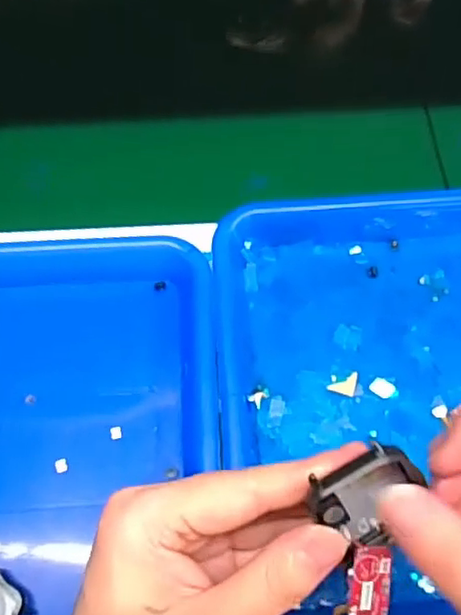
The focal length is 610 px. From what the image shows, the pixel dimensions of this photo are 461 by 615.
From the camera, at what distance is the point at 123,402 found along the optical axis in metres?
0.361

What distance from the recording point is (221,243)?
1.215 ft

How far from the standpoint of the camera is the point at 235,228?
374 millimetres

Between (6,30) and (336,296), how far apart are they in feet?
4.831

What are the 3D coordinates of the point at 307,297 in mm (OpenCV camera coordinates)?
(47, -6, 374)

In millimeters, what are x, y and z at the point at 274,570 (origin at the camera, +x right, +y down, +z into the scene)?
(14, 86, 197)

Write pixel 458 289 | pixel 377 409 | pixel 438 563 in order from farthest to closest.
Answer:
pixel 458 289 > pixel 377 409 > pixel 438 563

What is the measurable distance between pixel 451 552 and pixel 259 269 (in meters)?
0.223

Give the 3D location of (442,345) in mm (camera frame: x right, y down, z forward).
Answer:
(125, 23, 360)

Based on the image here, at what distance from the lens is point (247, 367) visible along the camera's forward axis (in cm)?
34.5

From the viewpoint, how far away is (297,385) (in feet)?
1.137

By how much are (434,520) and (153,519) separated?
9.1 centimetres

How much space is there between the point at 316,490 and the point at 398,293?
20.8 cm

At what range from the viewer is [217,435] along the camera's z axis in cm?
31.6

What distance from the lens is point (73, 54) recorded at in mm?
1594

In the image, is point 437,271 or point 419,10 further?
point 419,10

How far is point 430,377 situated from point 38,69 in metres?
1.542

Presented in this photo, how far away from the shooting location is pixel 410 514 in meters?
0.196

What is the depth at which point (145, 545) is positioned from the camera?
196 millimetres

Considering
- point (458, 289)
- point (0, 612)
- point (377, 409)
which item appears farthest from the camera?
point (458, 289)

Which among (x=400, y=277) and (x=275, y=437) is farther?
(x=400, y=277)

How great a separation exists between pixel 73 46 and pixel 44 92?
14.7cm

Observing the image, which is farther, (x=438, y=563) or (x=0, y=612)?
(x=0, y=612)
